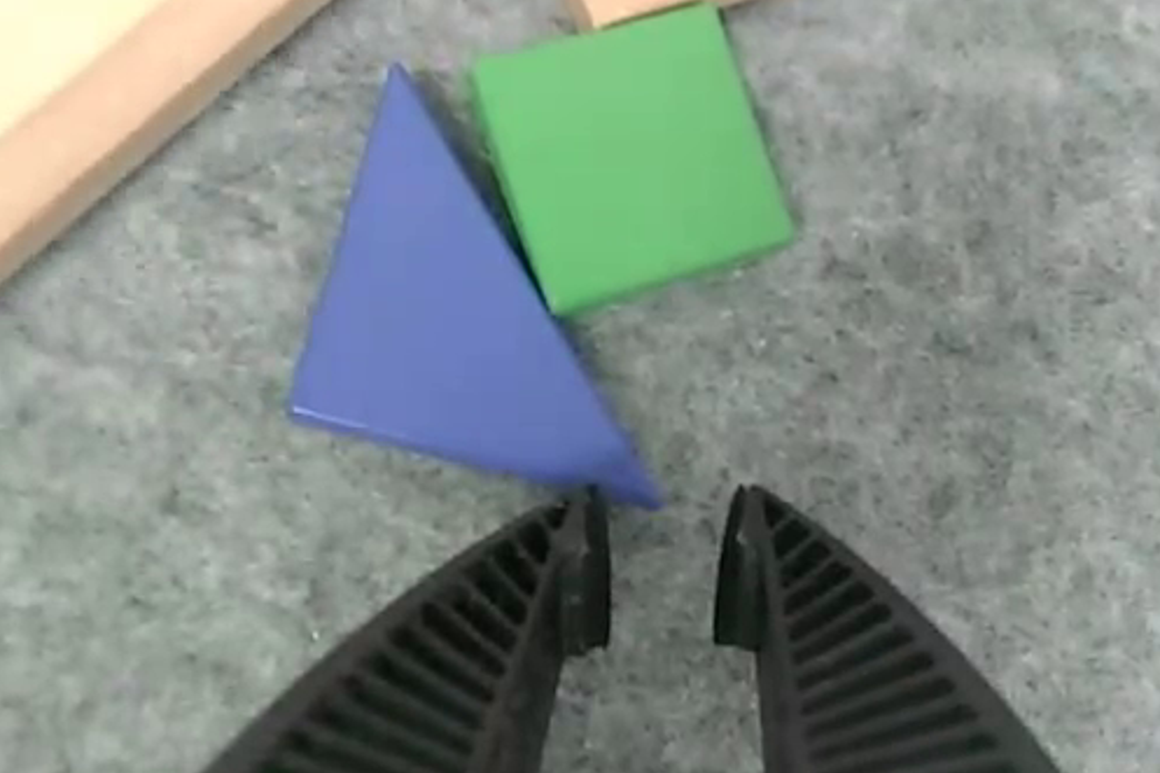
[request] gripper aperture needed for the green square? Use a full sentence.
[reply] The physical width of the green square comes out to 3.7 cm.
